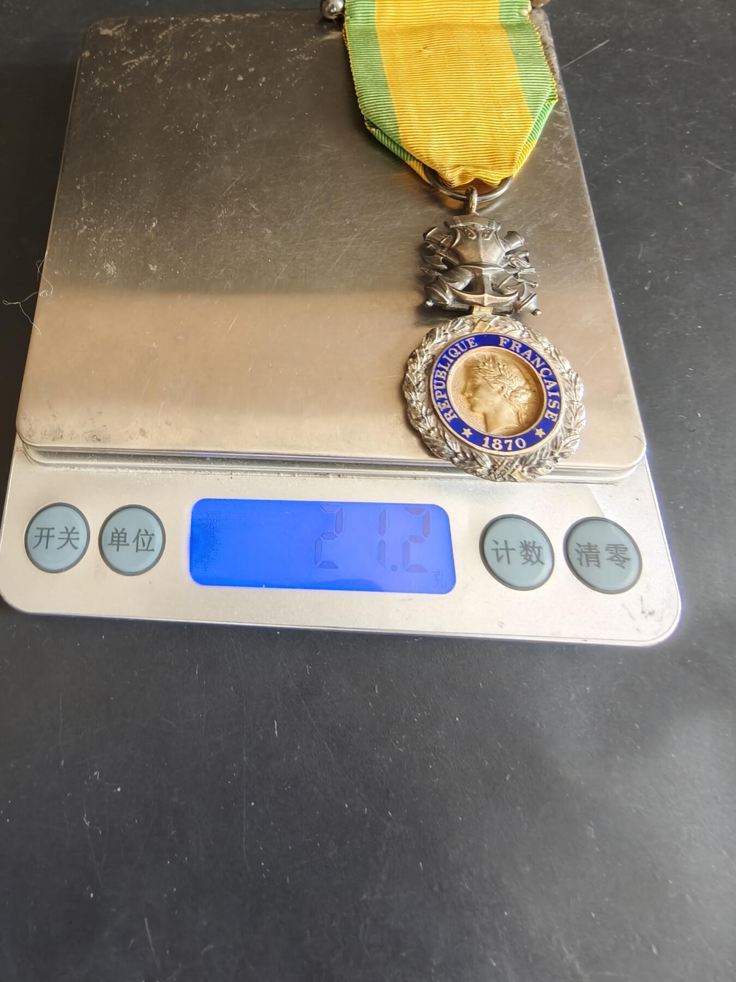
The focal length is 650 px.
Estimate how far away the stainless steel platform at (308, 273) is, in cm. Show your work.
Edges: (19, 391), (636, 395)
True size: about 11.5 cm
Apparent size = sqrt((636 - 19)^2 + (395 - 391)^2) = 617 px
Depth = focal length * true size / apparent size = 650 * 11.5 / 617 = 12.1 cm
